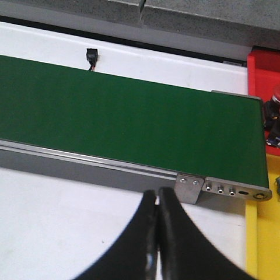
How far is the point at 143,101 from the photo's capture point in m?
0.41

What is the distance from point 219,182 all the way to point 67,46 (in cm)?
42.6

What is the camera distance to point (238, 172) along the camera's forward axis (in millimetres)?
343

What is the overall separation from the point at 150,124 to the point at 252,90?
0.21 meters

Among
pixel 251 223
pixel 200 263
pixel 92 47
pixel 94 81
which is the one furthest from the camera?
pixel 92 47

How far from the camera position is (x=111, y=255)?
0.07 meters

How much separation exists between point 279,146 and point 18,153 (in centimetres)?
36.6

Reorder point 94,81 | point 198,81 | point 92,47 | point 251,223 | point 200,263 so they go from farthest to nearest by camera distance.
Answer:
point 92,47 → point 198,81 → point 94,81 → point 251,223 → point 200,263

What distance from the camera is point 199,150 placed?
14.28 inches

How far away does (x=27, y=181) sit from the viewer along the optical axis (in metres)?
0.41

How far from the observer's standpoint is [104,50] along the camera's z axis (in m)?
0.59

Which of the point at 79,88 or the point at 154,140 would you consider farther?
the point at 79,88

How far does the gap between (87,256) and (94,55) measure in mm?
364

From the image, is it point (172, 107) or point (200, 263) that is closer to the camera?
point (200, 263)

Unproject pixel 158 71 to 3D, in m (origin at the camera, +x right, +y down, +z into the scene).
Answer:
(0.037, -0.134, 0.557)

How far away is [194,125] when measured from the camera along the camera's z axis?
387 mm

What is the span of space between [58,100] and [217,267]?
1.227 feet

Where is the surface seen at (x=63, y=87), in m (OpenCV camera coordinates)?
(-0.110, -0.075, 0.420)

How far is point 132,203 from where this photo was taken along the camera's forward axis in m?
0.39

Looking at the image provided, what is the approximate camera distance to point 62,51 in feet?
1.91

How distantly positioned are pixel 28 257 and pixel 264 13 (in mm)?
544

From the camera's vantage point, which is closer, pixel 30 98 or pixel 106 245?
pixel 106 245

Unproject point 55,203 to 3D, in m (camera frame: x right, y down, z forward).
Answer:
(-0.112, 0.084, 0.392)
